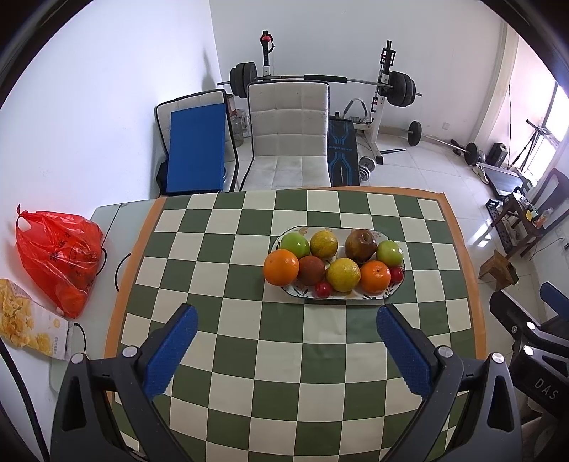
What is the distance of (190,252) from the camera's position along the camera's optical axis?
1.514 feet

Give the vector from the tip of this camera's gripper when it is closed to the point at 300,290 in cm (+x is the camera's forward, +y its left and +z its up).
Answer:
(26.2, -2.7, -5.7)

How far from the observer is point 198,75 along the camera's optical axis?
1.208 metres

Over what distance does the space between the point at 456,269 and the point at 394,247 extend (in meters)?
0.212

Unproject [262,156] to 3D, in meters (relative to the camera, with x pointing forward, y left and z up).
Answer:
(1.112, 0.127, 0.453)

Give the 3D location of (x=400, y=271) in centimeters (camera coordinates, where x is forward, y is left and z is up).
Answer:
(37.1, -21.8, -5.8)

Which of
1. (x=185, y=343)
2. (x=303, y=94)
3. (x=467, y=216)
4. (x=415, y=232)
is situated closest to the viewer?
(x=185, y=343)

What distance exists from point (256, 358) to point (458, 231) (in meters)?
0.585

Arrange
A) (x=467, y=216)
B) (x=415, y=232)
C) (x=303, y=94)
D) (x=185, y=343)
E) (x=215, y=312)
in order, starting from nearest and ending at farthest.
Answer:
(x=185, y=343), (x=215, y=312), (x=415, y=232), (x=303, y=94), (x=467, y=216)

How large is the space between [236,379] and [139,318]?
24.9cm

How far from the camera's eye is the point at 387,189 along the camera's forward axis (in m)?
0.544

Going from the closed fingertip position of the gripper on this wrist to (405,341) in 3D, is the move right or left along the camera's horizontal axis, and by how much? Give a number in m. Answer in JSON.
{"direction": "right", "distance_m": 0.051}

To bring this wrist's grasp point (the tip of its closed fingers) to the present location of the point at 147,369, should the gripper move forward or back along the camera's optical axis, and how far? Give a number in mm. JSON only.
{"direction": "back", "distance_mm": 73}

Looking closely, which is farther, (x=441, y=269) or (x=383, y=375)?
(x=441, y=269)

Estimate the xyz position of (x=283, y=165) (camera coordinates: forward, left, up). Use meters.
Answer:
(1.072, 0.009, 0.389)

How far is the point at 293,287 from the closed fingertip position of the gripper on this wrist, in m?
0.271

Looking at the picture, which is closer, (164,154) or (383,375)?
(383,375)

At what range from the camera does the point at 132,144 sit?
2.445 feet

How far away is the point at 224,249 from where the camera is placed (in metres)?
0.463

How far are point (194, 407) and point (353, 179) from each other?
149.5 cm

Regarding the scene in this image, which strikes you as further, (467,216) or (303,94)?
(467,216)

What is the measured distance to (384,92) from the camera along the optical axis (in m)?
1.371

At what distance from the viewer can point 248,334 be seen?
365 millimetres

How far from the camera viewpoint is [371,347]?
13.32 inches

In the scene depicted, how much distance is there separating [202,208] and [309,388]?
18.83 inches

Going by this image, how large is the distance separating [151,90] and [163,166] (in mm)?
446

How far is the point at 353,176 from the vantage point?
4.693 feet
